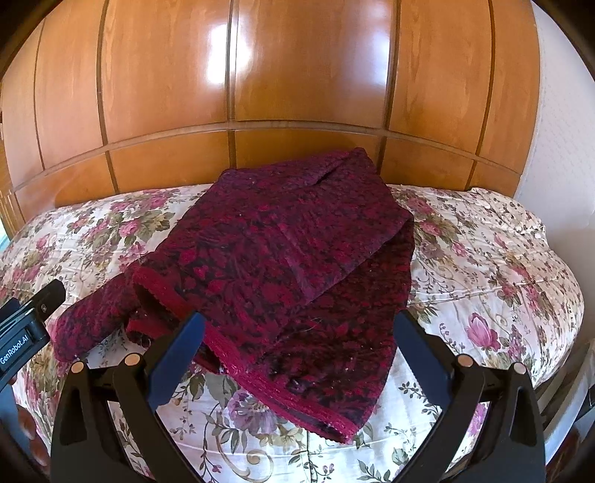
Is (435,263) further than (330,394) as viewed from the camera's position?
Yes

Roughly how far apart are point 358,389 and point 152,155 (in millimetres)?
666

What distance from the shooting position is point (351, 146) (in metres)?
0.55

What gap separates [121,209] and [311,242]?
1.475 ft

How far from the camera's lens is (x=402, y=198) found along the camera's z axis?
50.6cm

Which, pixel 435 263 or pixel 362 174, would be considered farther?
pixel 362 174

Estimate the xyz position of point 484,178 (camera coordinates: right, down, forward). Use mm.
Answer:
(704, -269, 622)

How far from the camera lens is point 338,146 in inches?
21.51

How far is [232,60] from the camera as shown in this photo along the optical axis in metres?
0.38

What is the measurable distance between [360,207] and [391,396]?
0.29 m

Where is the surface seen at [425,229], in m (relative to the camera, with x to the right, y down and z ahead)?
(0.263, -0.042, 0.419)

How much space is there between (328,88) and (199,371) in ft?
1.93

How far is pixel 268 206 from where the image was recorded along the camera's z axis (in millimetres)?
246

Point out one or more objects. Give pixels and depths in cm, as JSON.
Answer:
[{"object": "dark red knit garment", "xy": [290, 260], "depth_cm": 22.2}]

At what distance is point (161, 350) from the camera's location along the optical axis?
7.1 cm

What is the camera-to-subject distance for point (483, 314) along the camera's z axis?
9.77 inches

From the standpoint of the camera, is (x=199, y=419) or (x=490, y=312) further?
(x=490, y=312)

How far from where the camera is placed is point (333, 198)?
0.36 m
